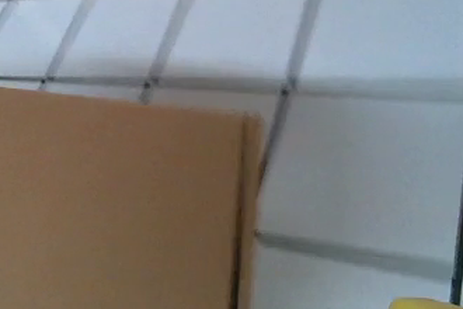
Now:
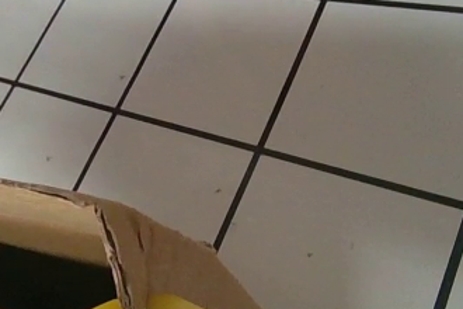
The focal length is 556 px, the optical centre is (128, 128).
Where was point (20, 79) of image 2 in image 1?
out of view
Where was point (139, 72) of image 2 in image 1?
hidden
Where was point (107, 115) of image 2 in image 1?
out of view
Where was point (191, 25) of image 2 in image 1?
hidden
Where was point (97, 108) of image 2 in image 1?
out of view
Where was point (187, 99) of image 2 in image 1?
hidden
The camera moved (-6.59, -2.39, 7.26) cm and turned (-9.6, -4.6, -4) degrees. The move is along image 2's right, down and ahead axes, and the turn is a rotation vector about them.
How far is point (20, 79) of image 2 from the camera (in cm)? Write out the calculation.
In image 1: out of view, so can't triangulate
Estimated depth ≈ 41.2 cm
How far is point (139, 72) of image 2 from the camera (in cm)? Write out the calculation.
In image 1: hidden, so can't triangulate
Estimated depth ≈ 35.9 cm
